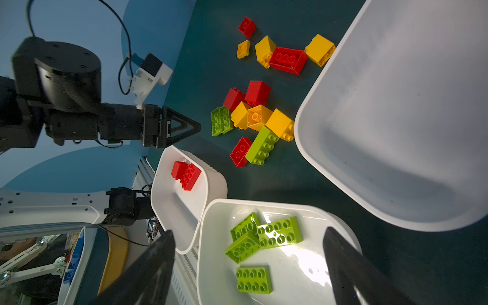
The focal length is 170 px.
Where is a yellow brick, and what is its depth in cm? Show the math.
Location: (280, 124)
Opposite edges: (276, 134), (288, 118)
Size in pixels = √((288 - 276)² + (134 - 118)²) = 20 px
Real size ≈ 3.1 cm
Distance from the camera = focal length · real size / size in pixels = 170 · 3.1 / 20 = 26.4 cm
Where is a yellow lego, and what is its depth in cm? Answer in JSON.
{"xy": [321, 49], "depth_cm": 26.9}
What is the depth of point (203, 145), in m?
0.462
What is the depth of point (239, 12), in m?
0.469
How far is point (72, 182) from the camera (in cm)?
66.1
